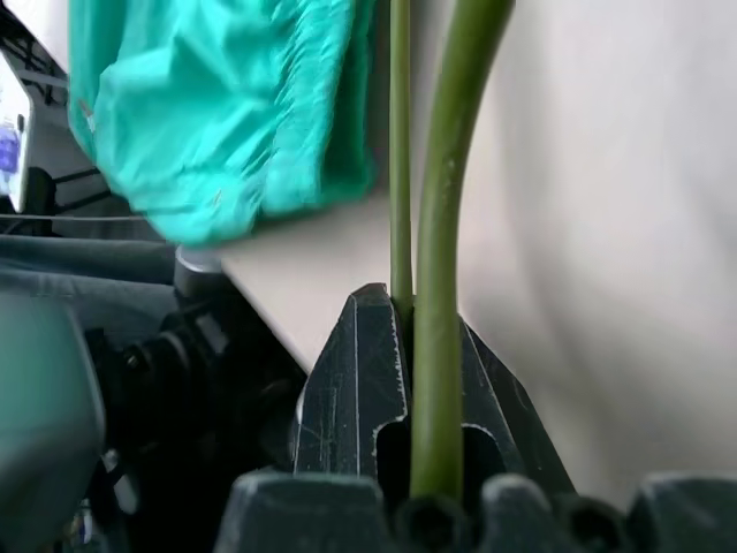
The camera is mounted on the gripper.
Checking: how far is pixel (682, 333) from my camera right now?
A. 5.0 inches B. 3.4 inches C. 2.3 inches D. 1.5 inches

B. 3.4 inches

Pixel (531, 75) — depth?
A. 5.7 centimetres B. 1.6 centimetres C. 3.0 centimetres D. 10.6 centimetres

D. 10.6 centimetres

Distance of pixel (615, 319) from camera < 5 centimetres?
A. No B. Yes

A. No

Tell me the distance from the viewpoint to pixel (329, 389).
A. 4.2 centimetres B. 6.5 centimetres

B. 6.5 centimetres

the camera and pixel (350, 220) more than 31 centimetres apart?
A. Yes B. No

B. No

